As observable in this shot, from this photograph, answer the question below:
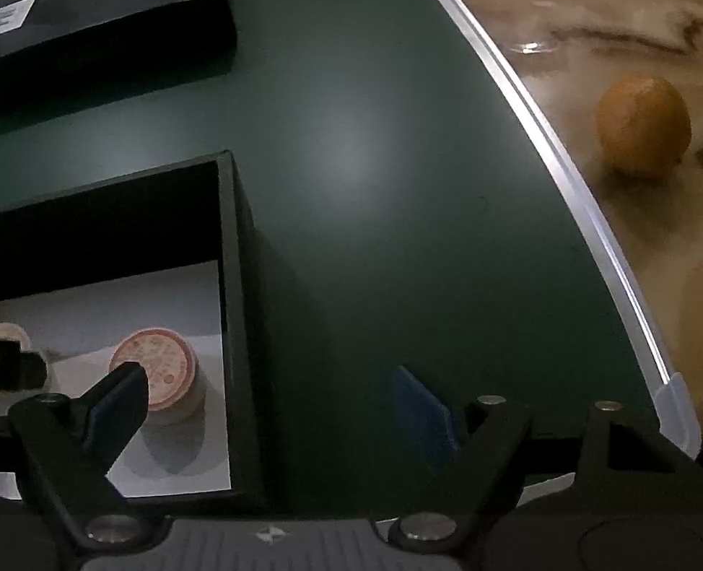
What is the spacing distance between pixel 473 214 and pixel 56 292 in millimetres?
230

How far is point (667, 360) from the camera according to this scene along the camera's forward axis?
0.225 meters

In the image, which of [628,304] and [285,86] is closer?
[628,304]

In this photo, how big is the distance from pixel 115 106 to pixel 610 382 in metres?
0.364

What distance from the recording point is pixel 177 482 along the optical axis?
0.691 feet

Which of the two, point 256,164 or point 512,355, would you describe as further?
point 256,164

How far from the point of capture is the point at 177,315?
254mm

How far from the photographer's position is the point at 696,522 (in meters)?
0.054

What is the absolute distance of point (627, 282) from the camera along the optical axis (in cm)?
25.0

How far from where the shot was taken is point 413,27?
0.377 m

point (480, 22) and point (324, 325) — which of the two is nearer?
point (324, 325)

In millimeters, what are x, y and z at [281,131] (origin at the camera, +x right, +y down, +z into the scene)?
(-42, -95, 323)

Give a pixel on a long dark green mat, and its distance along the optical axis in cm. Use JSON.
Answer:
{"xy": [348, 121], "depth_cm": 32.4}

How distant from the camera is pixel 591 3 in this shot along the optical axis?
0.420 meters

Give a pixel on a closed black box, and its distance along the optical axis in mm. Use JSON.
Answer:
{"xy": [92, 25], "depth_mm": 336}

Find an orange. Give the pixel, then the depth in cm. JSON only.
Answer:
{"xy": [642, 125], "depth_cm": 27.0}

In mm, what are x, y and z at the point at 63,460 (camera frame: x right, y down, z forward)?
(-41, 27, 68)

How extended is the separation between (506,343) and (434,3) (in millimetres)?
298

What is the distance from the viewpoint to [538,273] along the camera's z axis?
10.23 inches

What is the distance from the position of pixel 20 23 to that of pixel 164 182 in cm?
29.0
